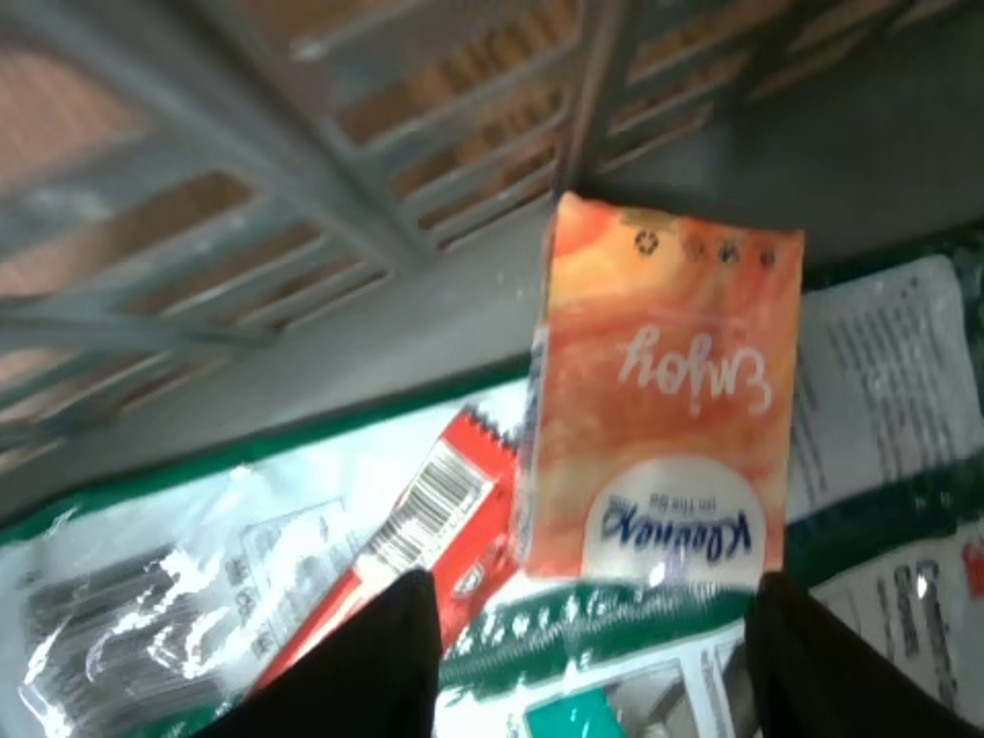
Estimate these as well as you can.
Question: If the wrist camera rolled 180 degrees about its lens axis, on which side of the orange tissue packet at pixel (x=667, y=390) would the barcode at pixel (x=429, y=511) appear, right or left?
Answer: right

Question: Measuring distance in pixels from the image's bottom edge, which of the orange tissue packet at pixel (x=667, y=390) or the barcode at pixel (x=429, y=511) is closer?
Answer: the barcode

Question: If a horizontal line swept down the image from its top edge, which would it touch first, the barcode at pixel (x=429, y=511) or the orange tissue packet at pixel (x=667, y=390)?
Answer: the orange tissue packet

